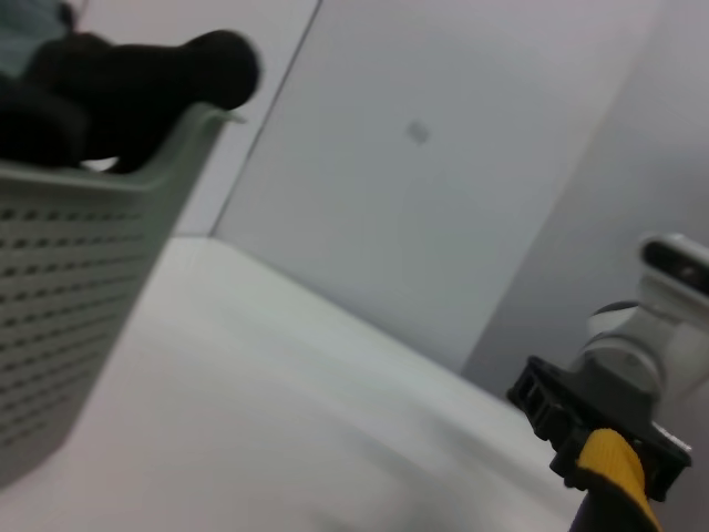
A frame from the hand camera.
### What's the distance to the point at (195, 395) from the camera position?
46.1 centimetres

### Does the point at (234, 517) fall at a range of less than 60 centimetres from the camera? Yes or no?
Yes

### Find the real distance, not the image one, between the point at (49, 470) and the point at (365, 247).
64.0 centimetres

